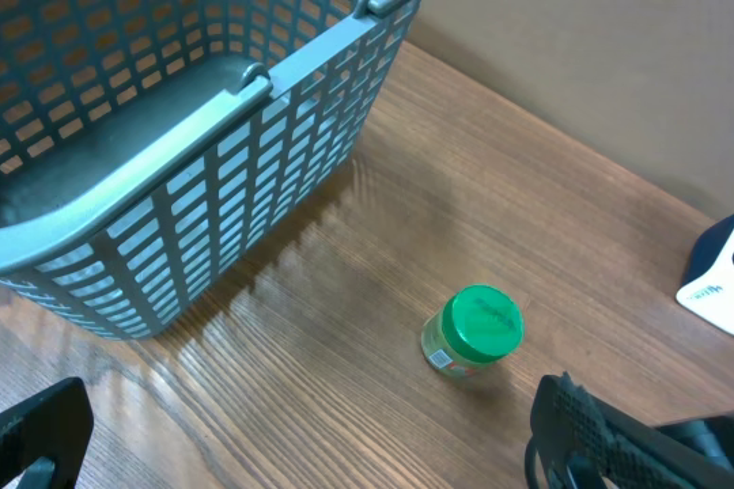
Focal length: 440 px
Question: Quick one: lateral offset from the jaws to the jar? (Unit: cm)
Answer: 13.6 cm right.

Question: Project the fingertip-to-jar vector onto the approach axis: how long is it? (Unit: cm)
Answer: 23.4 cm.

